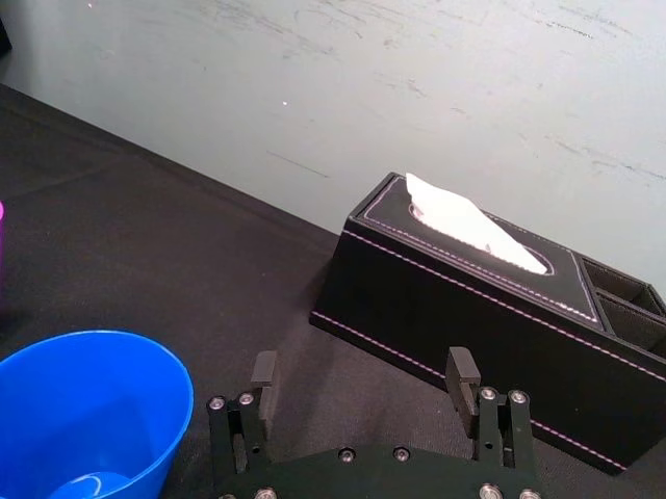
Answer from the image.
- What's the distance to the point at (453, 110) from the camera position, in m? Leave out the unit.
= 0.588
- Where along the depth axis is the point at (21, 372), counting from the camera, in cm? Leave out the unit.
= 13.6
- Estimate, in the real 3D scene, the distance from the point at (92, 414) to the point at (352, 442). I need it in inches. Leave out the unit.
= 5.5
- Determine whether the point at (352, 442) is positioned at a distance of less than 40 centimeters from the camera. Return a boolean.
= True
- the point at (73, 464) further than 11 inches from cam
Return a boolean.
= False
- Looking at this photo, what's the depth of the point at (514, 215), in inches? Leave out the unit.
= 24.4
